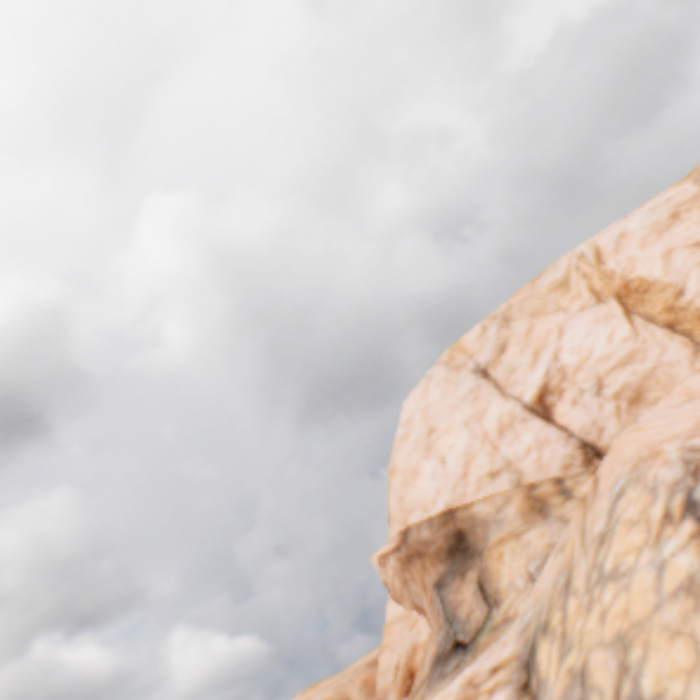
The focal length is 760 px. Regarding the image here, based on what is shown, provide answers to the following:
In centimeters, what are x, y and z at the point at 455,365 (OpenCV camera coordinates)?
(535, 60, 4460)

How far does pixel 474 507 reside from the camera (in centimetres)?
3735

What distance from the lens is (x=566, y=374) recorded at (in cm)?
3796

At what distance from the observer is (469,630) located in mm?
32606

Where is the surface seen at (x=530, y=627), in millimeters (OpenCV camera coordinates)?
(3504, 5686, 17735)

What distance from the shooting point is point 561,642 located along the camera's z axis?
52.5 feet

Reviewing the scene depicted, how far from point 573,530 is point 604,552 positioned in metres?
1.83

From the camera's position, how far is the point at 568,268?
3912cm

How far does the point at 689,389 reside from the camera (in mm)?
17362

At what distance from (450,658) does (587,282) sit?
17.4m

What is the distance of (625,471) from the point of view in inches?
631

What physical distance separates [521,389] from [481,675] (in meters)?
22.8

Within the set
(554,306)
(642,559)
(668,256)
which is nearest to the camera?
(642,559)

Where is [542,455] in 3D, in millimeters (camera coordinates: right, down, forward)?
(8141, 4475, 37426)

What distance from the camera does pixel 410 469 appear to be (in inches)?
1687

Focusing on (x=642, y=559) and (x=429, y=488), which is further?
(x=429, y=488)

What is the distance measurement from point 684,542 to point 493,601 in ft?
64.2

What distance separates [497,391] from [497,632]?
1372 centimetres

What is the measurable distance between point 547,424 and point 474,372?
20.1 ft

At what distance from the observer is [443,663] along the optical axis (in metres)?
32.2

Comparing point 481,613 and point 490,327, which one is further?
point 490,327

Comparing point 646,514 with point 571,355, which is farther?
point 571,355

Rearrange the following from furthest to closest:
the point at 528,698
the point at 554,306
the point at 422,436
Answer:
the point at 422,436, the point at 554,306, the point at 528,698
